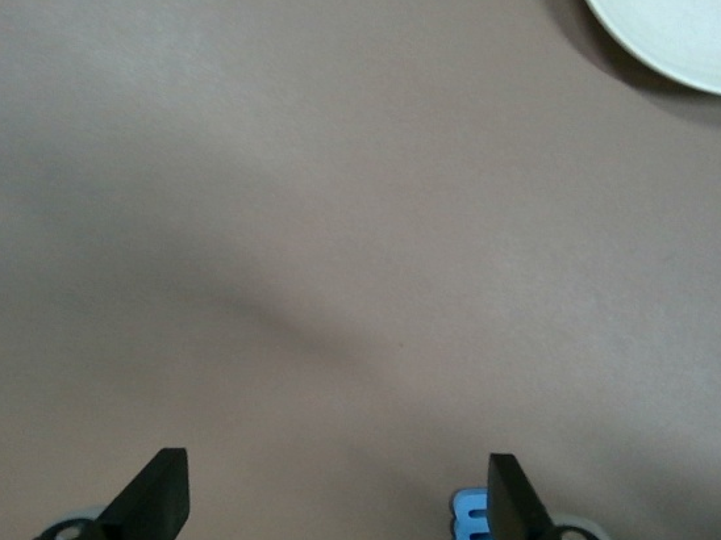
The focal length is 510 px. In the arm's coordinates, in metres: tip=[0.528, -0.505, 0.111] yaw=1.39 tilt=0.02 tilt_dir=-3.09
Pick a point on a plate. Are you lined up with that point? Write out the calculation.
Plate: at (707, 24)
Going straight down, the gripper lands at: (354, 383)
Gap right in the image ≈ 0.182 m
Gap up in the image ≈ 0.184 m
Image right, in the arm's axes = (cos(yaw), sin(yaw)) = (cos(1.39), sin(1.39)) = (0.180, 0.984)
Image up, in the arm's axes = (-sin(yaw), cos(yaw)) = (-0.984, 0.180)
Move = gap right × image right + gap up × image up = 0.182 × (0.180, 0.984) + 0.184 × (-0.984, 0.180) = (-0.148, 0.212) m
Target = tip + move = (0.528, -0.505) + (-0.148, 0.212) = (0.380, -0.293) m
Length of the move = √((-0.148)² + 0.212²) = 0.259 m
Lined up (within 0.02 m)? 0.259 ≥ 0.02, so no
